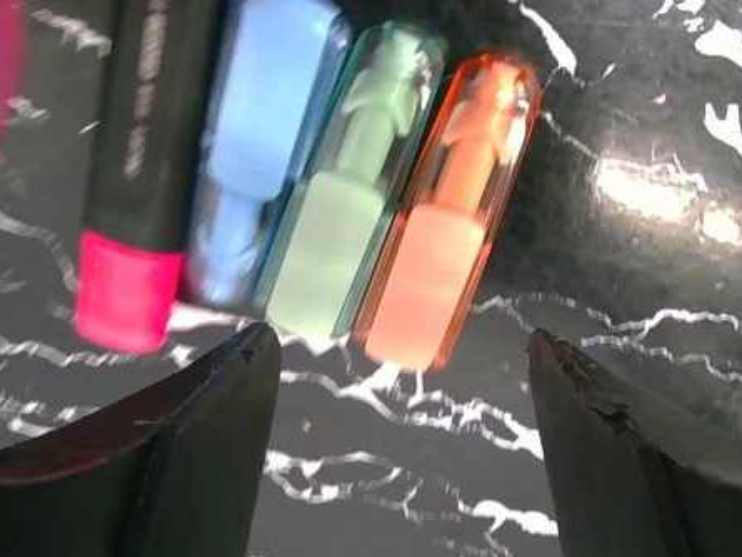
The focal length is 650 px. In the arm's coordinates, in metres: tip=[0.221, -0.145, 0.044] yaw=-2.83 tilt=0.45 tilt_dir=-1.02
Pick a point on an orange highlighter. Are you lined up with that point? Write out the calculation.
Orange highlighter: at (454, 212)
Where the gripper would land: (415, 301)
Offset right in the image: about 0.009 m
Offset up in the image: about 0.024 m
Image right, in the arm's axes = (cos(yaw), sin(yaw)) = (cos(-2.83), sin(-2.83)) = (-0.952, -0.307)
Image up, in the arm's axes = (-sin(yaw), cos(yaw)) = (0.307, -0.952)
Move = offset right * image right + offset up * image up = 0.009 * (-0.952, -0.307) + 0.024 * (0.307, -0.952) = (-0.001, -0.026) m
New position = tip + move = (0.221, -0.145) + (-0.001, -0.026) = (0.220, -0.171) m
Length of the move = sqrt((-0.001)^2 + (-0.026)^2) = 0.026 m
Lined up (within 0.02 m)? 0.026 >= 0.02, so no
